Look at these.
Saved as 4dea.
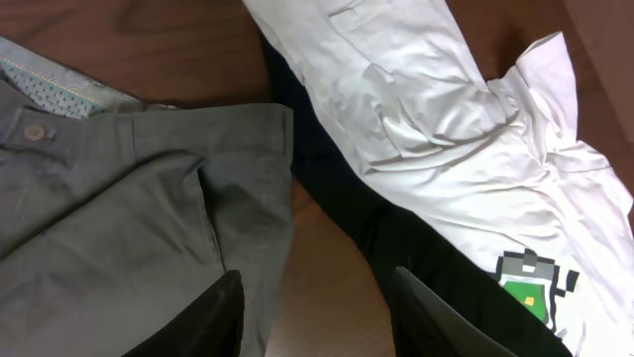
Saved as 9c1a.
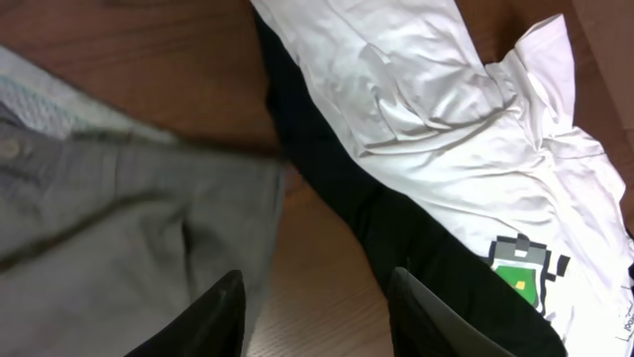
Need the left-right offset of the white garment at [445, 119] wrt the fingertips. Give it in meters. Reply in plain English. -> About 0.139 m to the right.
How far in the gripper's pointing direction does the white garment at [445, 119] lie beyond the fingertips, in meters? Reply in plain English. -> The white garment at [445, 119]: 0.266 m.
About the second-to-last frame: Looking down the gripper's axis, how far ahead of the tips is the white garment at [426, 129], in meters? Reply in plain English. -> 0.263 m or so.
